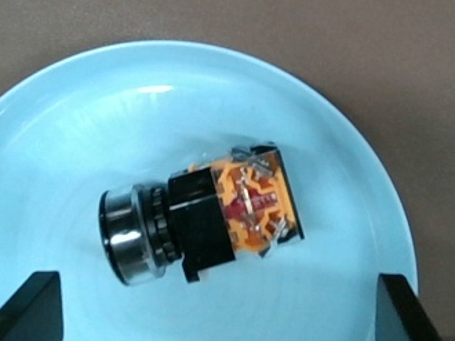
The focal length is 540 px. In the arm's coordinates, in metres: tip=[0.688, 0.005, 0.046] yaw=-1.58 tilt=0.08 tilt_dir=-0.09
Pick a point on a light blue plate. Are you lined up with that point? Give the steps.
Light blue plate: pixel (14, 178)
Where the gripper would land: (225, 263)
Error right in the image ≈ -0.078 m
Error up in the image ≈ 0.034 m
Image right, in the arm's axes = (cos(yaw), sin(yaw)) = (cos(-1.58), sin(-1.58)) = (-0.009, -1.000)
Image up, in the arm's axes = (-sin(yaw), cos(yaw)) = (1.000, -0.009)
Move = error right × image right + error up × image up = -0.078 × (-0.009, -1.000) + 0.034 × (1.000, -0.009) = (0.035, 0.078) m
Target = tip + move = (0.688, 0.005) + (0.035, 0.078) = (0.723, 0.083) m
Distance to move = √(0.035² + 0.078²) = 0.085 m
Lined up (within 0.02 m)? 0.085 ≥ 0.02, so no
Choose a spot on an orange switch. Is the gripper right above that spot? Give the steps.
Orange switch: pixel (221, 213)
Where the gripper would land: (225, 263)
Error right in the image ≈ 0.001 m
Error up in the image ≈ 0.025 m
Image right, in the arm's axes = (cos(yaw), sin(yaw)) = (cos(-1.58), sin(-1.58)) = (-0.009, -1.000)
Image up, in the arm's axes = (-sin(yaw), cos(yaw)) = (1.000, -0.009)
Move = error right × image right + error up × image up = 0.001 × (-0.009, -1.000) + 0.025 × (1.000, -0.009) = (0.025, -0.001) m
Target = tip + move = (0.688, 0.005) + (0.025, -0.001) = (0.713, 0.004) m
Distance to move = √(0.025² + (-0.001)²) = 0.025 m
Lined up (within 0.02 m)? 0.025 ≥ 0.02, so no
